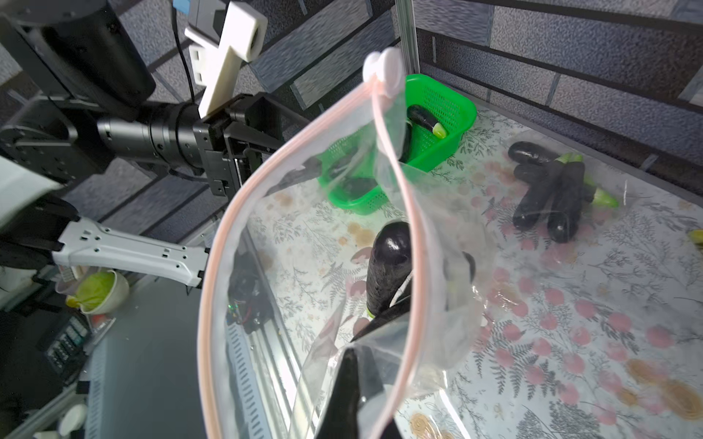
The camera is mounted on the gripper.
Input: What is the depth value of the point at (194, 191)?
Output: Approximately 71.1 cm
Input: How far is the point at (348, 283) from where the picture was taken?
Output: Approximately 52.9 cm
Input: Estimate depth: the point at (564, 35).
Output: Approximately 46.1 cm
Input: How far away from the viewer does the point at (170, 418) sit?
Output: Approximately 50.7 cm
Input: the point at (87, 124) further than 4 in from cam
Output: Yes
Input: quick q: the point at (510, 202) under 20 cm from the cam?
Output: No
